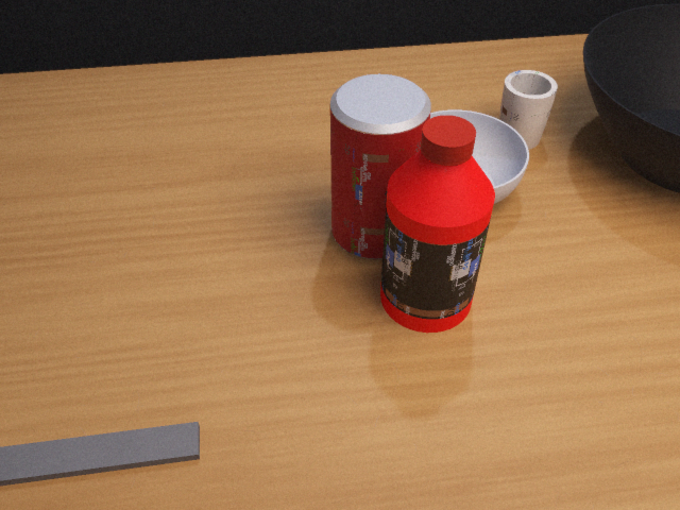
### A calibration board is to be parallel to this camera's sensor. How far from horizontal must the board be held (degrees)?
44

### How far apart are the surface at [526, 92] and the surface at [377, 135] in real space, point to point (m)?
0.236

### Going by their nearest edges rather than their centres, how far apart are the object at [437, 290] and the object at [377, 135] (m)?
0.008

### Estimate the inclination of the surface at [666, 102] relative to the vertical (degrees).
38

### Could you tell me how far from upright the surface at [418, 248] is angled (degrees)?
0

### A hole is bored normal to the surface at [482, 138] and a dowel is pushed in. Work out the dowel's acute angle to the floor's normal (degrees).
63

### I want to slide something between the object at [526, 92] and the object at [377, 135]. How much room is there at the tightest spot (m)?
0.127

